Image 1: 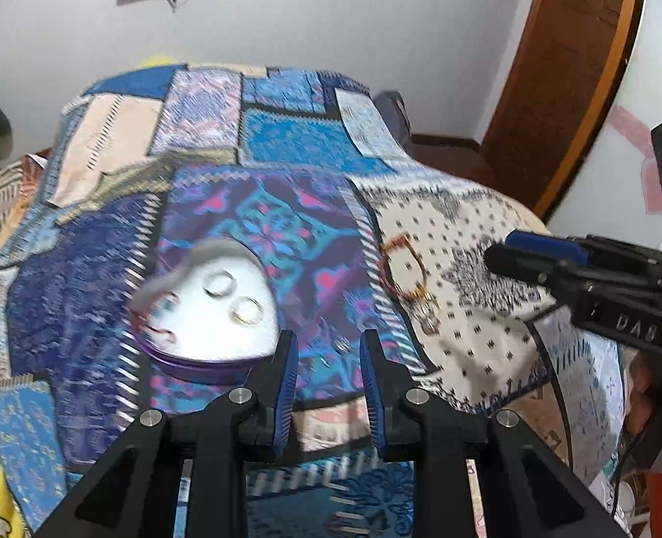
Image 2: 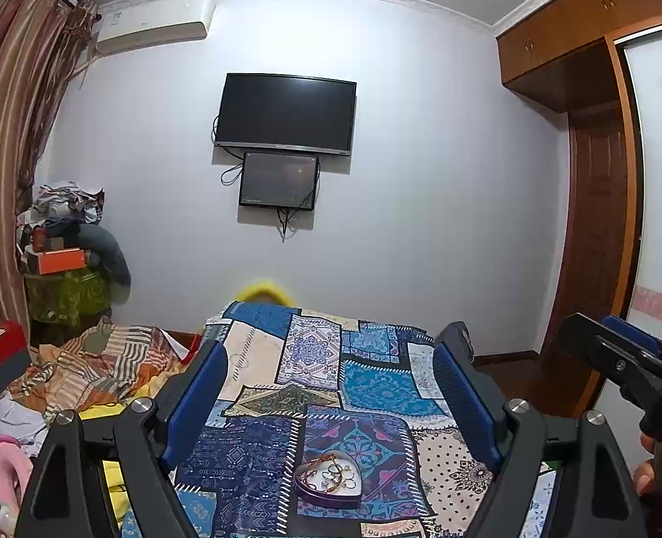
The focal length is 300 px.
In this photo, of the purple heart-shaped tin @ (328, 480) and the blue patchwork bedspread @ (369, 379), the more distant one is the blue patchwork bedspread.
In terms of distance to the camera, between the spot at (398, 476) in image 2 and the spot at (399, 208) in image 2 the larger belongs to the spot at (399, 208) in image 2.
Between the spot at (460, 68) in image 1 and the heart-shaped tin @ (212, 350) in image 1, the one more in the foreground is the heart-shaped tin @ (212, 350) in image 1.
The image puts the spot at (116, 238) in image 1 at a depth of 8.5 inches.
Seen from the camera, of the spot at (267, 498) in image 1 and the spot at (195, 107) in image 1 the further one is the spot at (195, 107) in image 1.
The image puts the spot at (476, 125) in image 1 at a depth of 74.9 inches.
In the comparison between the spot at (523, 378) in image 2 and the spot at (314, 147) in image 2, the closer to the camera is the spot at (314, 147) in image 2.
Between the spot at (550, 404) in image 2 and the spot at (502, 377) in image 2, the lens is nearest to the spot at (550, 404) in image 2.
